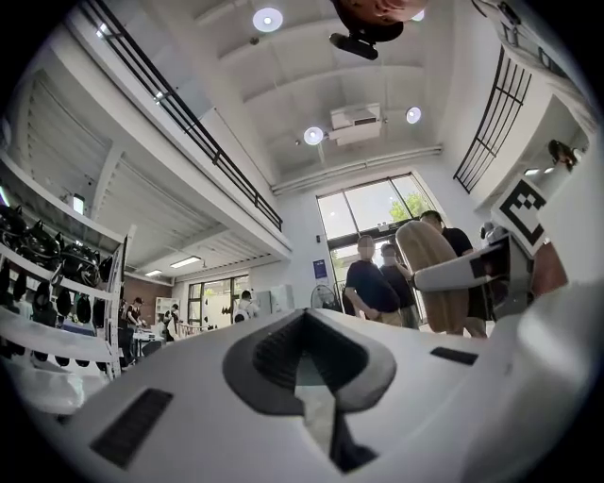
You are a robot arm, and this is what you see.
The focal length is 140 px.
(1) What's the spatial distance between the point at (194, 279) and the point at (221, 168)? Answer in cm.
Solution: about 427 cm
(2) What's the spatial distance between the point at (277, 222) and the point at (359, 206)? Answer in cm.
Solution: about 249 cm
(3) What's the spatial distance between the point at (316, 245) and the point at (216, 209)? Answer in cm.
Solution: about 264 cm
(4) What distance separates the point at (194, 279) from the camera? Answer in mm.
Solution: about 4315 mm
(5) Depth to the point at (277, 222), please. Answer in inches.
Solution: about 161 in
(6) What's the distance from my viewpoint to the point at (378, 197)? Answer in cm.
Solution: about 405 cm
